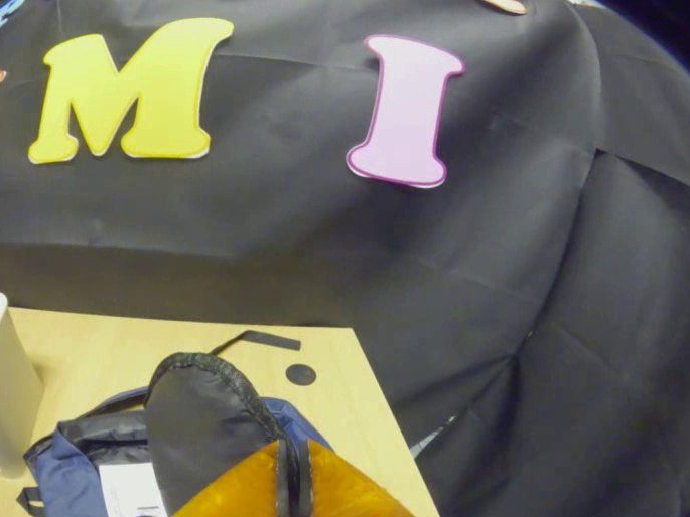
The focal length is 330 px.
Would you say the surface at 489,376 is behind the blue schoolbag at 65,493, depth-wise, from the camera's view? True or false?
true
Is the white book at 126,493 less than 50 cm away from where the picture was taken? True or false?
true
depth of the surface at 175,100
42.6 cm
I'm trying to tell which is farther from the camera, the surface at 75,218 or the surface at 165,326.
the surface at 165,326
What distance is there between the blue schoolbag at 65,493 and the white book at 126,493?
8.8 cm
Depth estimate for the surface at 19,231, please.
42.4 cm
